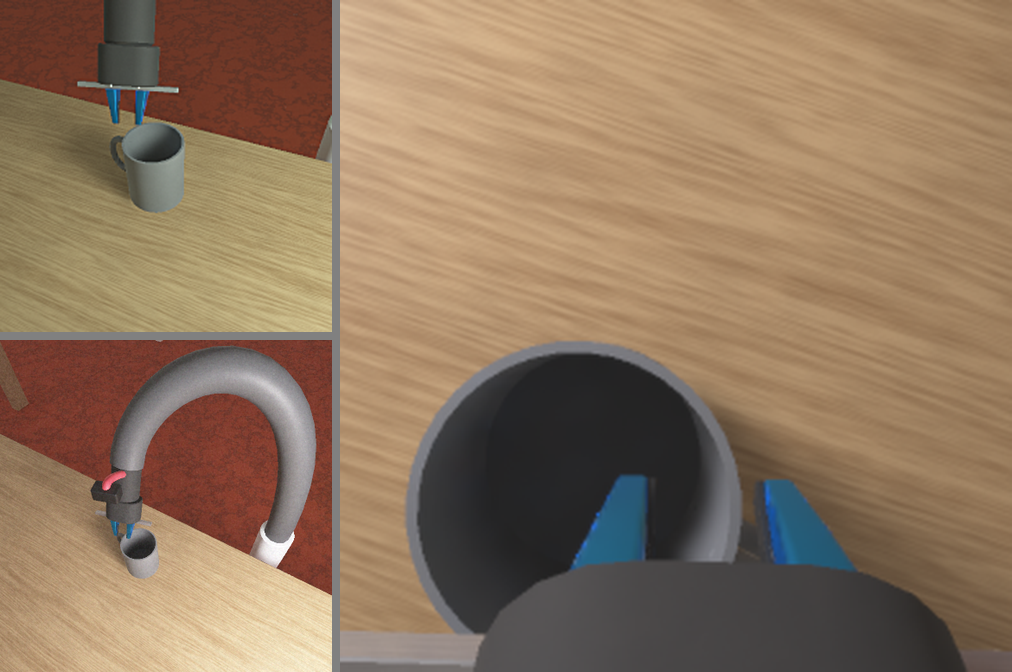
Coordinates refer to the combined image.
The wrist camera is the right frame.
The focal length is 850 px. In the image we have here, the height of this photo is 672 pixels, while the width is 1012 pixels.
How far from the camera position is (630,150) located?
327mm

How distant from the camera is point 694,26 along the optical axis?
12.94 inches

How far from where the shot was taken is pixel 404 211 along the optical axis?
1.058ft

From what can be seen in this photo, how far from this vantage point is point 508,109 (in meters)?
0.325

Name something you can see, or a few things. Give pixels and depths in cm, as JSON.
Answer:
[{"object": "mug", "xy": [562, 473], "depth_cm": 32.0}]

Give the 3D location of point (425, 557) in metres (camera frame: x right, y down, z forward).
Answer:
(-0.065, 0.057, 0.220)

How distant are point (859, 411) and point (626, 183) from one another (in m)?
0.126

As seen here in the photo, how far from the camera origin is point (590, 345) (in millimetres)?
221

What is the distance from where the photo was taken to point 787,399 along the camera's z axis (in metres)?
0.329

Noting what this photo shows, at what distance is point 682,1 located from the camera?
1.078ft

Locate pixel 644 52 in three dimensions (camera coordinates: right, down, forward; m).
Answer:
(-0.013, -0.112, 0.328)

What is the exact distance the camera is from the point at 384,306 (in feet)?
1.055
